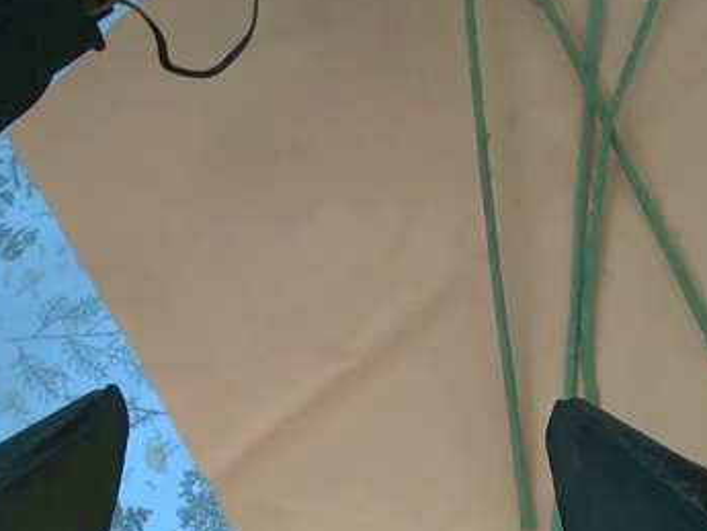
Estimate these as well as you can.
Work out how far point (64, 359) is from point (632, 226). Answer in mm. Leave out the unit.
325

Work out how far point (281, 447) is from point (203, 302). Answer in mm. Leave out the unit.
95

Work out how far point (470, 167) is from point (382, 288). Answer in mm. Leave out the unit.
75

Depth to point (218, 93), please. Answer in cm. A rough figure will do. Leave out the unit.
48

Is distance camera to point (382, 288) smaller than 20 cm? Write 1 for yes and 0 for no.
0

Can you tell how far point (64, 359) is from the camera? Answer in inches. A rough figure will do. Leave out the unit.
19

